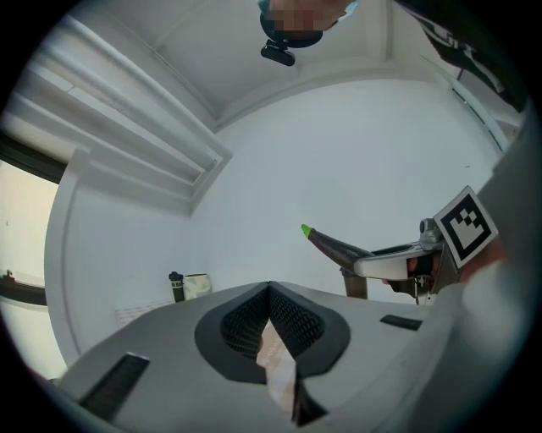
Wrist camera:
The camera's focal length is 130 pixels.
### Depth check: which is nearer the camera, the spot at x=258, y=98 or the spot at x=276, y=106?
the spot at x=276, y=106

### How far away from the viewer does the spot at x=257, y=246 sit?
77.6 cm

### Looking at this photo, what's the depth of the spot at x=209, y=262?
90.8 cm

### Which would the camera see as farther away: the spot at x=223, y=172 or the spot at x=316, y=214?
the spot at x=223, y=172

### Depth reading at the spot at x=327, y=200?
66.8 cm

### How distant is the spot at x=258, y=98 from the spot at x=257, y=246?
183.1 cm

